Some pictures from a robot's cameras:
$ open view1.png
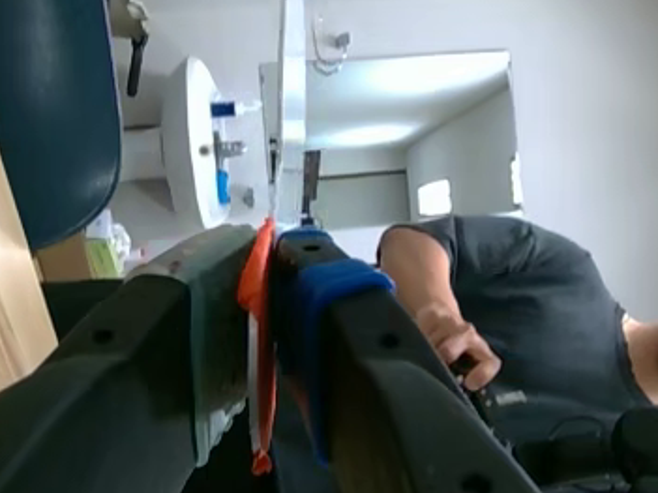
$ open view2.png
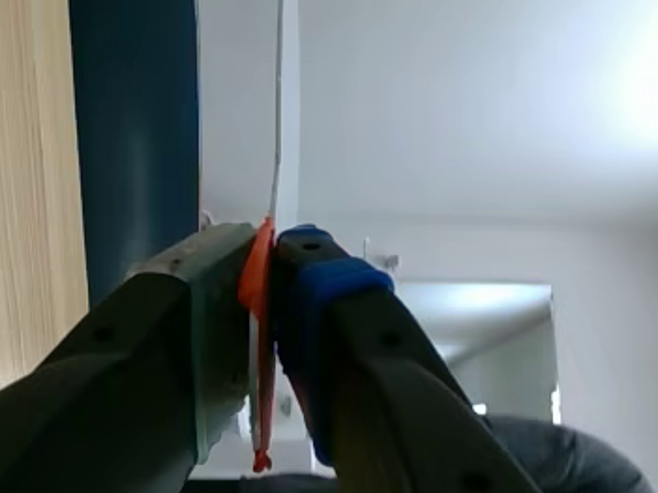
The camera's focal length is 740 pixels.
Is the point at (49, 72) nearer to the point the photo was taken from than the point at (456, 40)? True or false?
true

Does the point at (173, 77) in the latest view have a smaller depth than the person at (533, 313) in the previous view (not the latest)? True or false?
true

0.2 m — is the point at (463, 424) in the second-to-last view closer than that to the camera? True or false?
true

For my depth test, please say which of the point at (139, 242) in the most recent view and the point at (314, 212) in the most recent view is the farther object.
the point at (314, 212) in the most recent view

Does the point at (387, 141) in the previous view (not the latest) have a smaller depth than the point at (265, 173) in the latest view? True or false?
false

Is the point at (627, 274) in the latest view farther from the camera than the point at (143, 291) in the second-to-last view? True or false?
true

